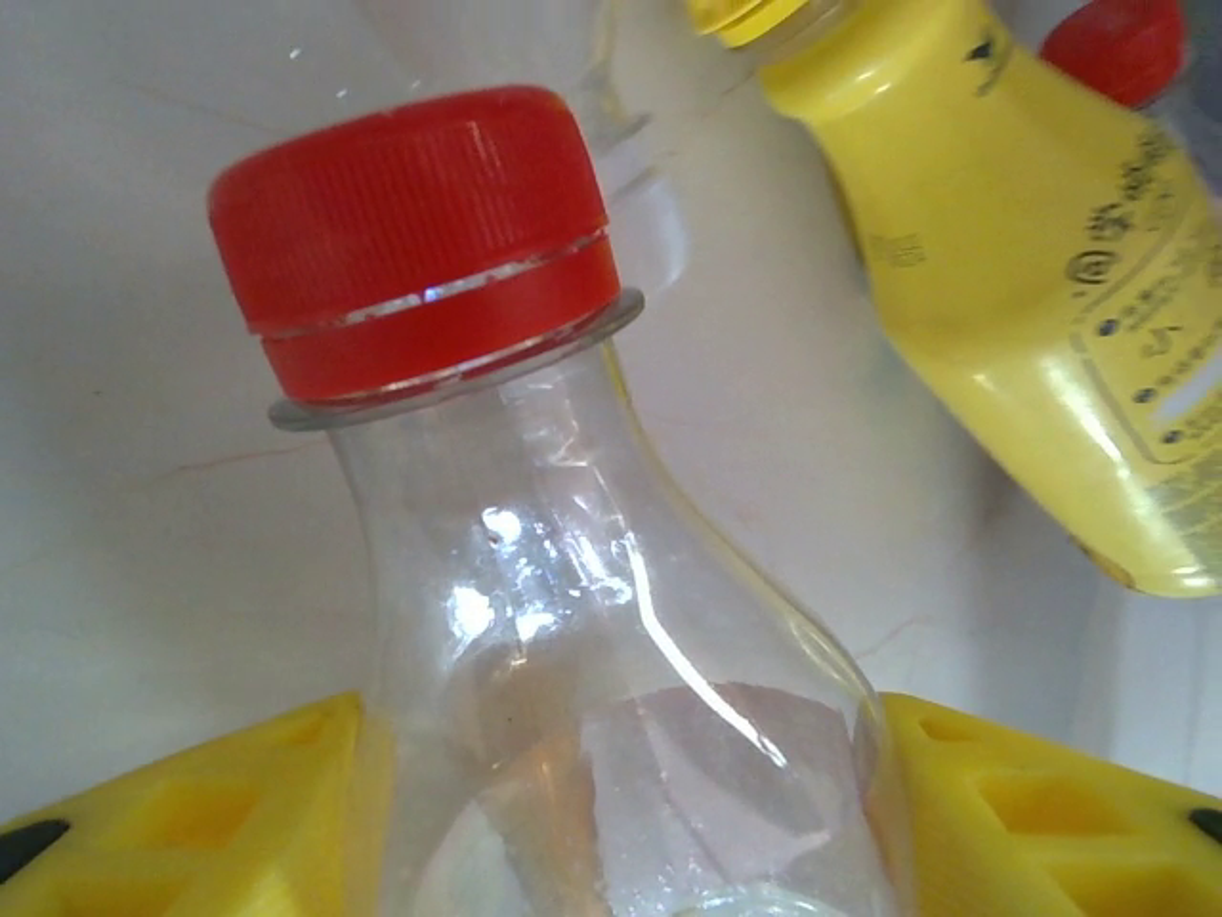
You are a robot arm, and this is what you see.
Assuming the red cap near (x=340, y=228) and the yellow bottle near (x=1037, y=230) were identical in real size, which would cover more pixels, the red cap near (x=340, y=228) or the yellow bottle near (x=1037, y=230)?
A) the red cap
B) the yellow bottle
A) the red cap
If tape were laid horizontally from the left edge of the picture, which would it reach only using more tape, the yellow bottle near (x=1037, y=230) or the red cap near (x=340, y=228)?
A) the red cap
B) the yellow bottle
B) the yellow bottle
